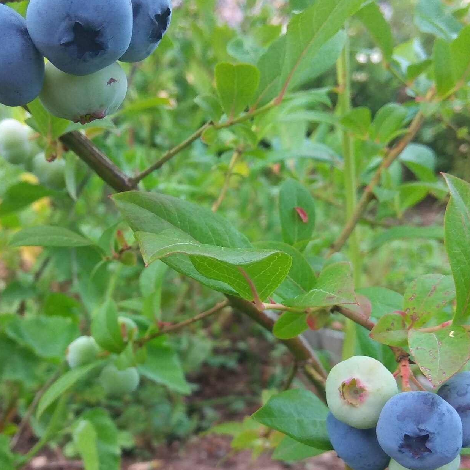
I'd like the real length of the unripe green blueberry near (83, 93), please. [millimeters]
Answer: 14 millimeters
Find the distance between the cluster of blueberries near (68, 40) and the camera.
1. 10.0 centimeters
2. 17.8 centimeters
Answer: 1
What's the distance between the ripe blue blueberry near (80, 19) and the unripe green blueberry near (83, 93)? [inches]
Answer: 0.6 inches
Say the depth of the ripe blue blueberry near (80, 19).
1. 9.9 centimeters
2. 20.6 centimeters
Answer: 1
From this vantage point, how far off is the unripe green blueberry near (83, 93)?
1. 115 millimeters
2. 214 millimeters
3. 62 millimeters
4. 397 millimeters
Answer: 1
